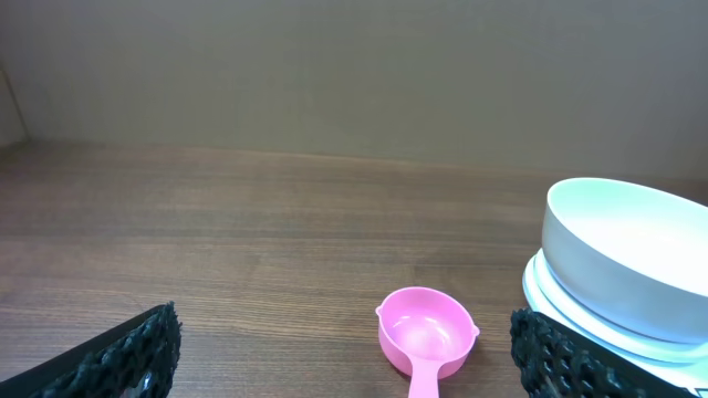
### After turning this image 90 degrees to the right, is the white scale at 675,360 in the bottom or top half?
bottom

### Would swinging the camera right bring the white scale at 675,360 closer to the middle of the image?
yes

